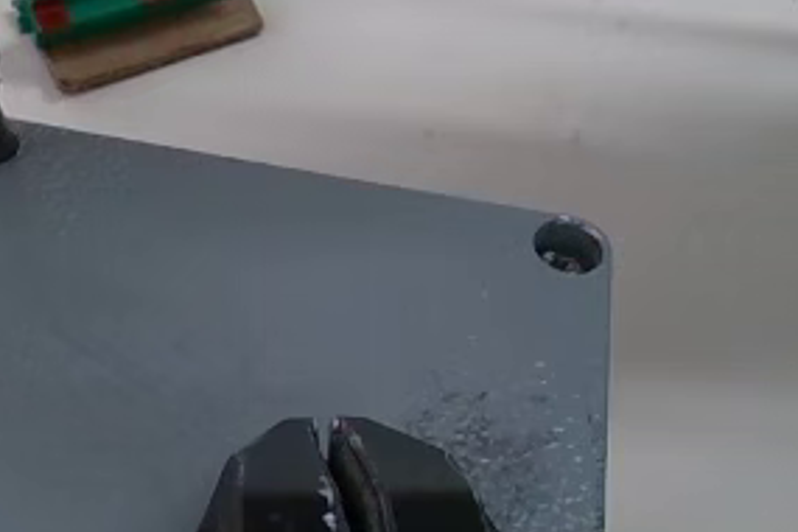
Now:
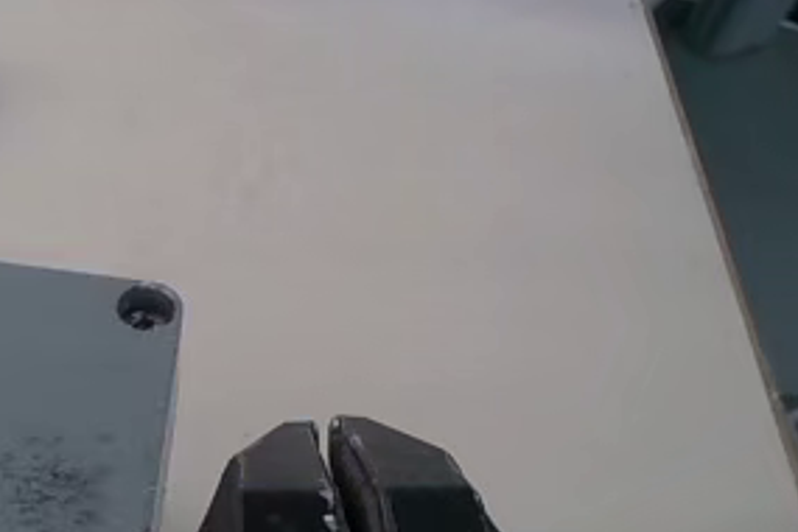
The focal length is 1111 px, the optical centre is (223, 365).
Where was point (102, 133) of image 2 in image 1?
[407, 61]
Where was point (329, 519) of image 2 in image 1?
on the gripper
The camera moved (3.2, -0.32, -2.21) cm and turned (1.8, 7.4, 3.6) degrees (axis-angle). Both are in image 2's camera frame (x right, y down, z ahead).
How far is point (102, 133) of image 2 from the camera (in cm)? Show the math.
Same point in image 1: (407, 61)
Lens distortion: small
With the camera's turn undone = (407, 61) rotated by (-1.8, -7.4, -3.6) degrees = (243, 95)
Shift in x = 243 − 102 = 141 px
Pixels from centre = 243 − 223 = 20 px
Depth = (focal length × move right − pixels from centre × move ahead) / shift = (1111 × 3.2 − 20 × (-2.21)) / 141 = (3555.2 − (-44.2)) / 141 = 3599.4 / 141 = 25.5 cm
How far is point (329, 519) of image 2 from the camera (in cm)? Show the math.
Same point in image 1: it moves with the camera, so can't triangulate
Estimated depth ≈ 7.5 cm
